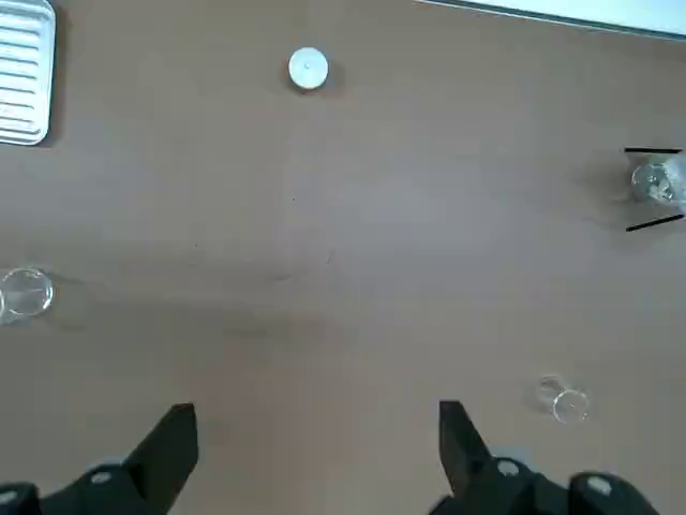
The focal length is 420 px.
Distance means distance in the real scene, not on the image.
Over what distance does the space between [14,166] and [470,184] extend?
0.65 meters

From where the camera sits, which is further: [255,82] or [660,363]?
[660,363]

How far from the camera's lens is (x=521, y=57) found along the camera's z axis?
594 mm

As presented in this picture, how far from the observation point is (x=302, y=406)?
2.033 feet

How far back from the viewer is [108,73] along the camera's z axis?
577 mm

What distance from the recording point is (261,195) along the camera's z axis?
1.954 ft

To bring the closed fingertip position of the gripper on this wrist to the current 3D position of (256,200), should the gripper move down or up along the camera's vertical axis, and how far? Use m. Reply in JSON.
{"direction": "up", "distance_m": 0.140}

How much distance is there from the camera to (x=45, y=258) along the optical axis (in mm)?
592

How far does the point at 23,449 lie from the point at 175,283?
33.7 centimetres

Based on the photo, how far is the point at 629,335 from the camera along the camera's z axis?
0.63m

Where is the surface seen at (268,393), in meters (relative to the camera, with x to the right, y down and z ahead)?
(-0.113, 0.199, 0.617)

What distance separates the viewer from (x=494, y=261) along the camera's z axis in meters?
0.61

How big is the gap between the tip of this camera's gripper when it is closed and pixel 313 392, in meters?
0.49

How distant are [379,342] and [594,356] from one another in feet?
1.08

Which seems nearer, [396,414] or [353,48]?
[353,48]

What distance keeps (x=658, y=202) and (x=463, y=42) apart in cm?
35.1

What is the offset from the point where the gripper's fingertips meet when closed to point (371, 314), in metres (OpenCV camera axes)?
(0.048, 0.027, 0.457)

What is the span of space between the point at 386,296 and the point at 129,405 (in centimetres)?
41.4

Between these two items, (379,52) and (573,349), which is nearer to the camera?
(379,52)

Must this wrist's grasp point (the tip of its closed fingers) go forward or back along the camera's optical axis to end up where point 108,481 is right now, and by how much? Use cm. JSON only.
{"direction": "back", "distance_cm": 6.1}

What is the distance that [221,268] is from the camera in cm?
60.1

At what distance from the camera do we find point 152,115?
0.58 m

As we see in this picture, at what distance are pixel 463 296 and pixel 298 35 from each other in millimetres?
443

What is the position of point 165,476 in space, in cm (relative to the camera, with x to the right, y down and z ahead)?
(-5.0, 6.1, 11.5)

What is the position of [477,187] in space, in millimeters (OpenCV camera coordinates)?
(194, -105, 605)
